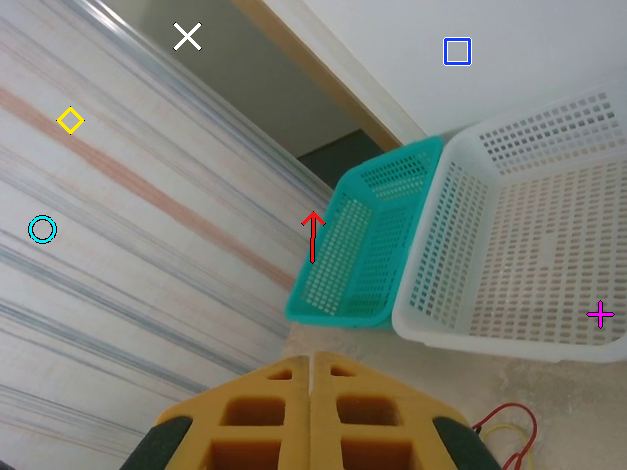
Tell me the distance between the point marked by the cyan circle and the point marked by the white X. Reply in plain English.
Looks like 2637 mm.
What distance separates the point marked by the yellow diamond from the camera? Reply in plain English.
The point marked by the yellow diamond sits about 714 mm away.
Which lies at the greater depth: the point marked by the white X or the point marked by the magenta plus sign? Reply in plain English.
The point marked by the white X is further away.
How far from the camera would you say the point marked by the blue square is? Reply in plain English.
About 615 mm.
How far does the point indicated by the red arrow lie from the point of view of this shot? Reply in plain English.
1011 mm or so.
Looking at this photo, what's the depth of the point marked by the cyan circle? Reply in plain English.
Roughly 673 mm from the viewpoint.
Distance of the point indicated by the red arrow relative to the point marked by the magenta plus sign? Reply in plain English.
roughly 688 mm
